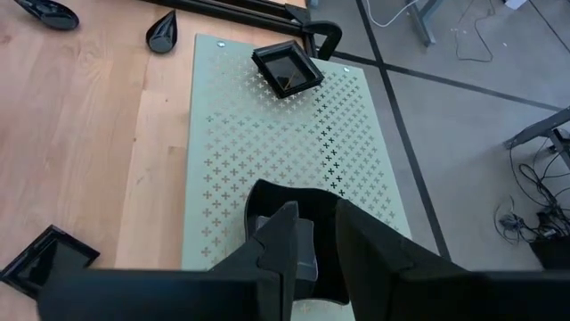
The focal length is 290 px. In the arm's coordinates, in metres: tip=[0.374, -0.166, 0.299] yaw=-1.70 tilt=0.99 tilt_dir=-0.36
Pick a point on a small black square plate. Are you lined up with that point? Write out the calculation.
Small black square plate: pixel (56, 254)
Going straight down, the gripper lands at: (210, 309)
Gap right in the image ≈ -0.174 m
Gap up in the image ≈ 0.044 m
Image right, in the arm's axes = (cos(yaw), sin(yaw)) = (cos(-1.70), sin(-1.70)) = (-0.129, -0.992)
Image up, in the arm's axes = (-sin(yaw), cos(yaw)) = (0.992, -0.129)
Move = gap right × image right + gap up × image up = -0.174 × (-0.129, -0.992) + 0.044 × (0.992, -0.129) = (0.066, 0.167) m
New position = tip + move = (0.374, -0.166) + (0.066, 0.167) = (0.440, 0.001) m
Length of the move = √(0.066² + 0.167²) = 0.180 m
Lined up (within 0.02 m)? 0.180 ≥ 0.02, so no
